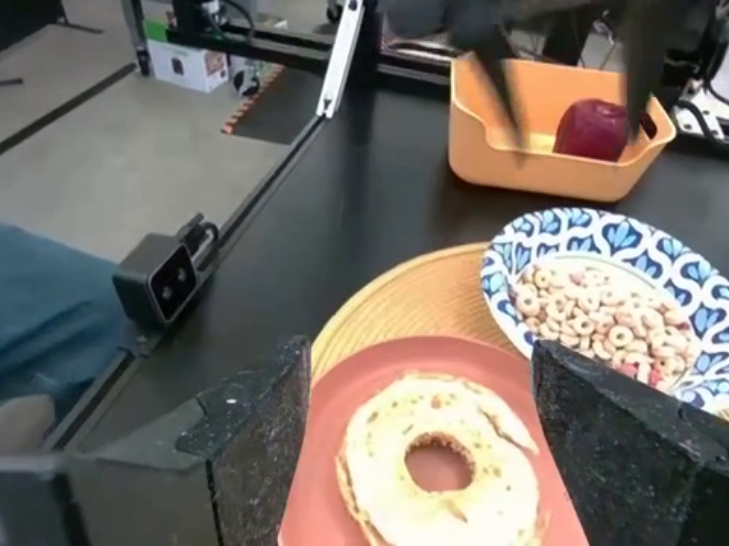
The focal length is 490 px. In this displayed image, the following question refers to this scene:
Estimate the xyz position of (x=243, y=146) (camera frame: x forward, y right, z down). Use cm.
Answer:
(209.8, -50.9, -53.6)

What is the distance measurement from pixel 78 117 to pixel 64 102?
15.9 cm

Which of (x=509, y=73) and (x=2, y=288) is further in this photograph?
(x=2, y=288)

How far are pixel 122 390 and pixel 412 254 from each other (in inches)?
9.24

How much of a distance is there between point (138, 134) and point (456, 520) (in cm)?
225.3

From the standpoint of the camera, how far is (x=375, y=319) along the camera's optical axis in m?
0.354

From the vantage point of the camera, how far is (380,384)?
0.999ft

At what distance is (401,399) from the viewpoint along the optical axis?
281 mm

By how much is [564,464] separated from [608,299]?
0.277 meters

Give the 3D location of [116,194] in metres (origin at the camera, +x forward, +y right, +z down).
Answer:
(1.821, -0.907, -0.286)

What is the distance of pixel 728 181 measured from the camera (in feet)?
1.731

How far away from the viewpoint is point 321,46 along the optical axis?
67.1 centimetres

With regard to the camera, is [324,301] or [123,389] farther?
[324,301]

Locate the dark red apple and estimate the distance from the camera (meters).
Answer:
[588,129], 0.447 meters

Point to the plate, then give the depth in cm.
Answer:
(372, 372), 30.9 cm

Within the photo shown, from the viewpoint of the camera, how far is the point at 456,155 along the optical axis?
0.475 meters

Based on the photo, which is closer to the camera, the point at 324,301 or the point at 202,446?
the point at 202,446

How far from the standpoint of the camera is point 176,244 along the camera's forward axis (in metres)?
0.326

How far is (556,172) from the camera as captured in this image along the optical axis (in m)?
0.451
